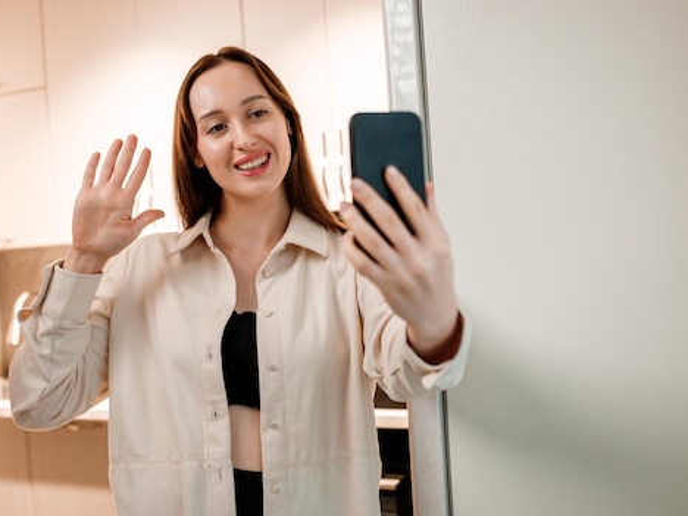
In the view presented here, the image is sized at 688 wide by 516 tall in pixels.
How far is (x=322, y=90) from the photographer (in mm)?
2316

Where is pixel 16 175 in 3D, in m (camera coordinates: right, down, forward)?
(-1.17, -0.29, 2.72)

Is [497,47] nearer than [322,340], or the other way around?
[497,47]

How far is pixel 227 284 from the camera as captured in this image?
1081 millimetres

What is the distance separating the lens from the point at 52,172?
105 inches

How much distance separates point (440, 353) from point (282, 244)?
46cm

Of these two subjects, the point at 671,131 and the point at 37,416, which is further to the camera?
the point at 37,416

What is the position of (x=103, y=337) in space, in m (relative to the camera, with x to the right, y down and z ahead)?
(-0.35, 0.12, 1.12)

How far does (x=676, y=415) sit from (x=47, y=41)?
8.42 ft

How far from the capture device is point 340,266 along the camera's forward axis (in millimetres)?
1092

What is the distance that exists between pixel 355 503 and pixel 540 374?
0.45 meters

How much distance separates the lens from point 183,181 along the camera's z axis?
1.18 meters

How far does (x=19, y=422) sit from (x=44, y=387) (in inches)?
3.9

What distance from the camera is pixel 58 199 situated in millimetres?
2659

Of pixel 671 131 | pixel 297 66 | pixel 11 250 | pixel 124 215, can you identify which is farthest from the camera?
pixel 11 250

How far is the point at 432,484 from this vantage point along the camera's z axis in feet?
2.29

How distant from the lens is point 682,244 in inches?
24.8

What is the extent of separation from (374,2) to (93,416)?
5.03 feet

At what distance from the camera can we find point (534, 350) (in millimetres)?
672

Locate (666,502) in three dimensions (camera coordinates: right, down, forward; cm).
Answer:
(26, 20, 65)

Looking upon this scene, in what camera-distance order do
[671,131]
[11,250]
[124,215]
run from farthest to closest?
[11,250] > [124,215] > [671,131]

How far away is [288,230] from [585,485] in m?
0.57

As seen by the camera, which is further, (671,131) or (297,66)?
(297,66)
